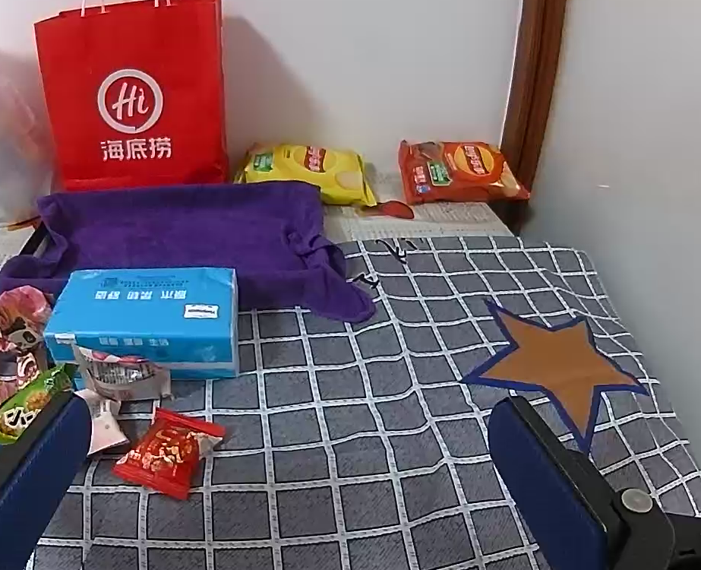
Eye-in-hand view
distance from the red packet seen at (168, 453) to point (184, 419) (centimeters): 4.3
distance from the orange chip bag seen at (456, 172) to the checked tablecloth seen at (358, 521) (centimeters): 52.4
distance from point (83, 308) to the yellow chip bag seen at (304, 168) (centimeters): 37.1
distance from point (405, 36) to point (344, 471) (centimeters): 57.9
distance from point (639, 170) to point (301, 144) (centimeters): 48.1
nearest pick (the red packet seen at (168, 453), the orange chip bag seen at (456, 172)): red packet
